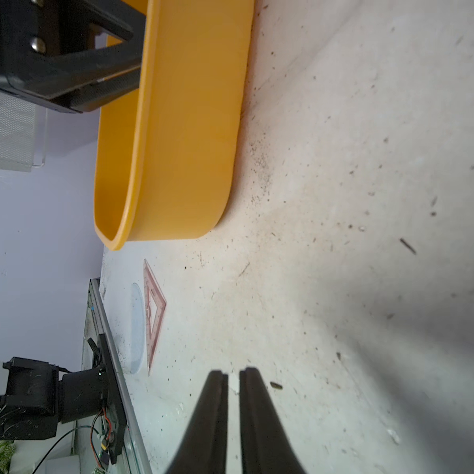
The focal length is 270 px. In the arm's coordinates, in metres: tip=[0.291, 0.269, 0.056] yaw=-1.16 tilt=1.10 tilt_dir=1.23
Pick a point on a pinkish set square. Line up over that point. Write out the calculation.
Pinkish set square: pixel (154, 311)
Where the gripper would land: (311, 365)
Error right in the picture ≈ -0.209 m
Error up in the picture ≈ 0.008 m
Picture right, in the arm's axes = (cos(yaw), sin(yaw)) = (cos(-1.16), sin(-1.16)) = (0.399, -0.917)
Picture up, in the arm's axes = (-sin(yaw), cos(yaw)) = (0.917, 0.399)
Move = error right * picture right + error up * picture up = -0.209 * (0.399, -0.917) + 0.008 * (0.917, 0.399) = (-0.076, 0.195) m
Target = tip + move = (0.291, 0.269) + (-0.076, 0.195) = (0.215, 0.464) m
Distance to move = sqrt((-0.076)^2 + 0.195^2) = 0.209 m
Lined up before the move (within 0.02 m)? 0.209 >= 0.02, so no
